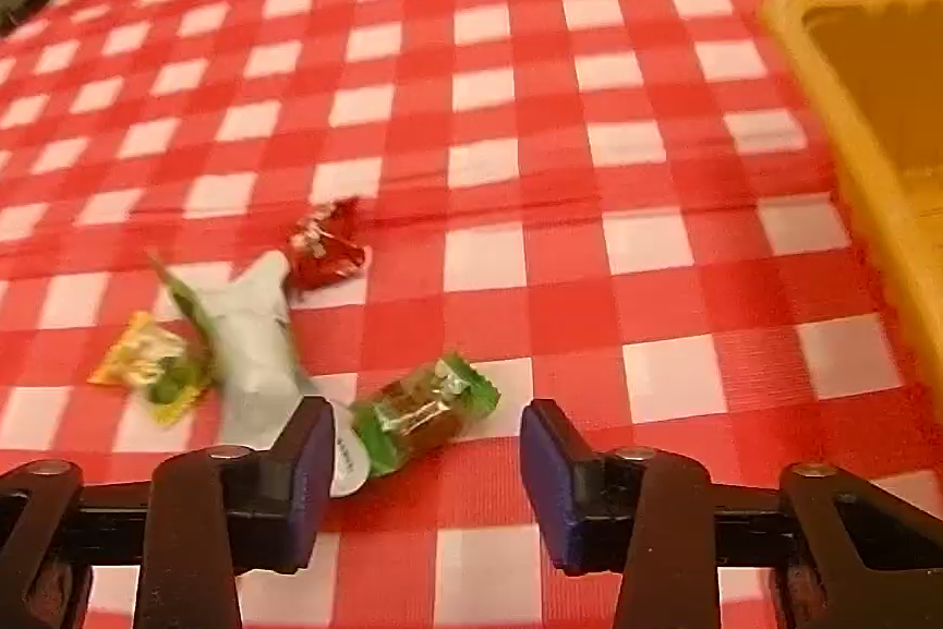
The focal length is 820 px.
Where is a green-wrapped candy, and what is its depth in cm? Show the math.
Position in the image: (427, 412)
Endpoints: (361, 444), (489, 378)
Size in the image = √((489 - 361)² + (444 - 378)²) = 144 px
Actual size ≈ 4.0 cm
Depth = focal length · actual size / size in the image = 820 · 4.0 / 144 = 22.8 cm
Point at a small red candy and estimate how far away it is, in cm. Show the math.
Position in the image: (329, 243)
Endpoints: (318, 205), (330, 286)
Size in the image = √((330 - 318)² + (286 - 205)²) = 82 px
Actual size ≈ 2.9 cm
Depth = focal length · actual size / size in the image = 820 · 2.9 / 82 = 29.0 cm
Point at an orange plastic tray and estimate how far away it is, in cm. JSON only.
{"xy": [896, 221], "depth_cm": 16.8}
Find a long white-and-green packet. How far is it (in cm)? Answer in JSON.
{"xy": [258, 352], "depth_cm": 23.7}
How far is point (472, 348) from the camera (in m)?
0.25
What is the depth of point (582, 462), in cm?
10.1
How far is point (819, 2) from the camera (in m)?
0.24
